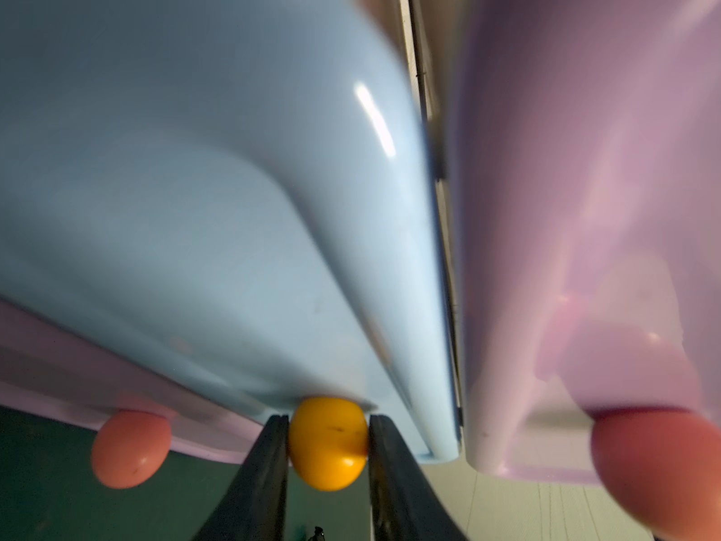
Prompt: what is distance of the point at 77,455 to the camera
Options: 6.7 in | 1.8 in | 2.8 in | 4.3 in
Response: 4.3 in

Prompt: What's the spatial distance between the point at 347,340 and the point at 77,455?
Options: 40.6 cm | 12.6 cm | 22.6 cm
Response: 12.6 cm

